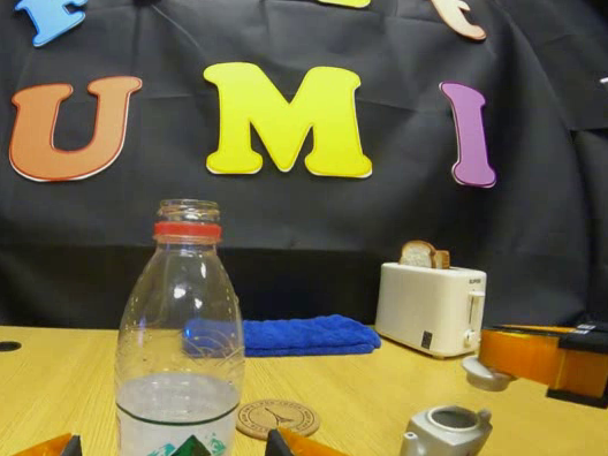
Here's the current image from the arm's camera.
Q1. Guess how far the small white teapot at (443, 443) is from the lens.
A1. 18.9 cm

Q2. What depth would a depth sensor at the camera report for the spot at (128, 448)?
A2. 11.2 cm

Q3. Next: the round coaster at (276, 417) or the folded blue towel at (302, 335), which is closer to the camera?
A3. The round coaster

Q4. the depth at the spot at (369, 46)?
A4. 82.4 cm

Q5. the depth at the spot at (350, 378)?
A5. 43.7 cm

